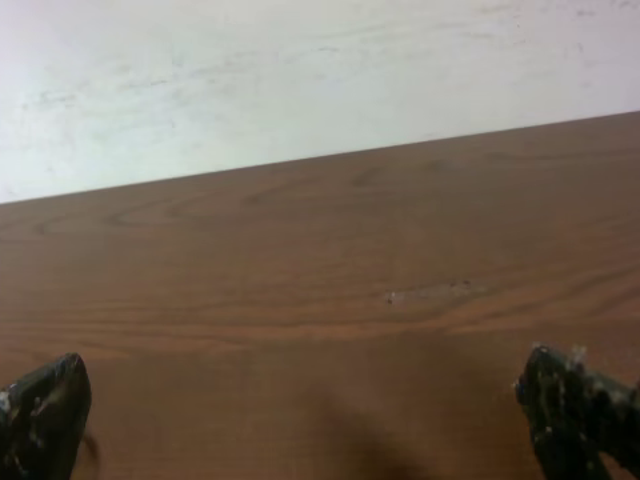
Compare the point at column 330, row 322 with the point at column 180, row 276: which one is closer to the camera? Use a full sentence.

In the comparison between the point at column 330, row 322 and the point at column 180, row 276, the closer to the camera is the point at column 330, row 322.

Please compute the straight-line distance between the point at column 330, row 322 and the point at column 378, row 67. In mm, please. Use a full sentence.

The segment joining the point at column 330, row 322 and the point at column 378, row 67 has a length of 356 mm.

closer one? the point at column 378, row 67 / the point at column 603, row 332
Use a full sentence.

Between the point at column 378, row 67 and the point at column 603, row 332, the lens is nearest to the point at column 603, row 332.

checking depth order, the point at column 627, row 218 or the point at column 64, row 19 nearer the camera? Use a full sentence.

Of the point at column 627, row 218 and the point at column 64, row 19, nearest the camera position is the point at column 627, row 218.

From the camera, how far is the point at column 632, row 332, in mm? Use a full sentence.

The range from the camera to the point at column 632, row 332 is 295 mm.

